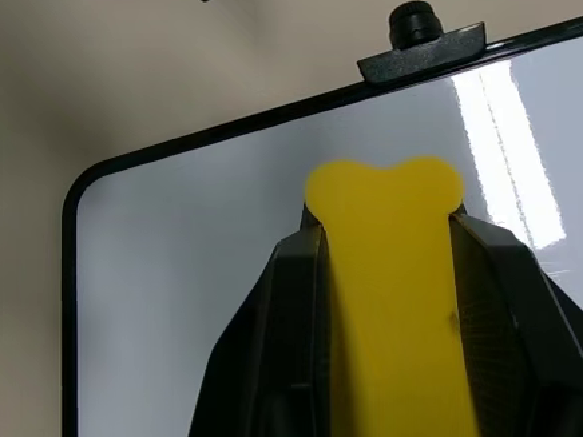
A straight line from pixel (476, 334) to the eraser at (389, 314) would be 0.017 m long.
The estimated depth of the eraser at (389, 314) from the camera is 0.092 m.
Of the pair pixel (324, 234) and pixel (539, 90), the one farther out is pixel (539, 90).
